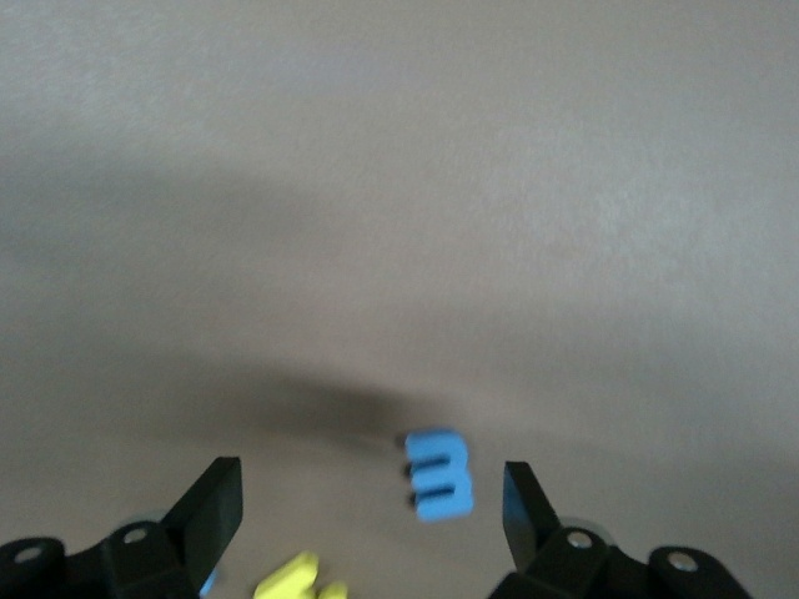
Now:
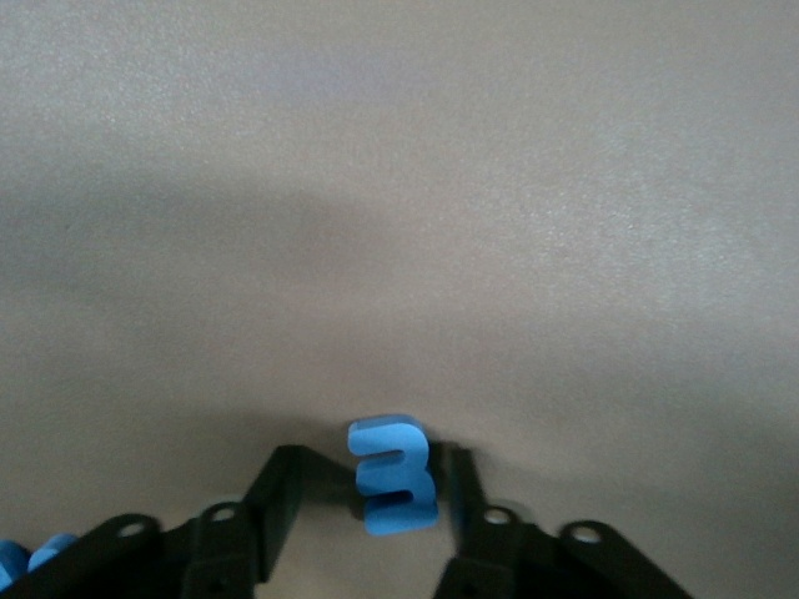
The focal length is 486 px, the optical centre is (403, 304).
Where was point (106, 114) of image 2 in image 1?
[227, 204]
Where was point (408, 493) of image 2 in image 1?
[449, 488]
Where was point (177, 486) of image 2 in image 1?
[271, 483]
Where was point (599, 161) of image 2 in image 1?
[599, 240]
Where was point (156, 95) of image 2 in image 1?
[266, 190]
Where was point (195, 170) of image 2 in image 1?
[294, 246]
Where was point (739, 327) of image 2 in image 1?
[701, 362]
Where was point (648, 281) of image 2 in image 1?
[633, 328]
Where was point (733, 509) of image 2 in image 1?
[694, 498]
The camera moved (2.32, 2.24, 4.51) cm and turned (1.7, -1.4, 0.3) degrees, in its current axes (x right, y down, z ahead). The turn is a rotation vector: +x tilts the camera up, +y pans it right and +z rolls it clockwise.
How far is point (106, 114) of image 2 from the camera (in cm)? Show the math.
In image 1: (227, 204)
Lens distortion: small
Without the rotation = (227, 204) rotated by (-1.7, 1.4, -0.3) degrees = (241, 221)
Parallax in x = 241 - 106 = 135 px
Pixels from centre = 241 - 403 = -162 px
Depth = (focal length × move right - pixels from centre × move ahead) / parallax = (486 × 2.32 - (-162) × 4.51) / 135 = (1127.52 - (-730.62)) / 135 = 1858.14 / 135 = 13.8 cm
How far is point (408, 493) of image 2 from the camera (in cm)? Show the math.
In image 1: (449, 488)
Lens distortion: small
Without the rotation = (449, 488) rotated by (-1.7, 1.4, -0.3) degrees = (463, 505)
Parallax in x = 463 - 408 = 55 px
Pixels from centre = 463 - 403 = 60 px
Depth = (focal length × move right - pixels from centre × move ahead) / parallax = (486 × 2.32 - 60 × 4.51) / 55 = (1127.52 - 270.6) / 55 = 856.92 / 55 = 15.6 cm
